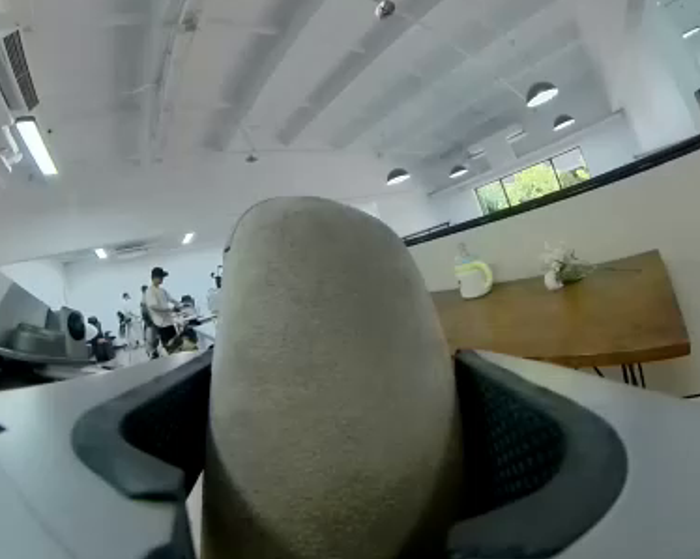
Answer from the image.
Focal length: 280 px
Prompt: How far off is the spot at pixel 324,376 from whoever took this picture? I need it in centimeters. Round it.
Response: 9

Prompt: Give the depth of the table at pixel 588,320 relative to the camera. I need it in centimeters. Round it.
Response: 54

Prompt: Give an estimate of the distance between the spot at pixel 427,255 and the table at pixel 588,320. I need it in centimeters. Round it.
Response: 88

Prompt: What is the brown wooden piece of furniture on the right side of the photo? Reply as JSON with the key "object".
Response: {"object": "table"}

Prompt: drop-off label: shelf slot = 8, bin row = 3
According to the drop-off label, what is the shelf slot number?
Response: The shelf slot number is 8.

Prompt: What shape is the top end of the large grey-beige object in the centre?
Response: Its top end is rounded, like a dome.

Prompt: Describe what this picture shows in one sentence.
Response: A wide-angle view of a bright indoor space with a large rounded grey-beige object close to the camera, a wooden table holding a small flower arrangement to the right, and people standing in the background to the left.

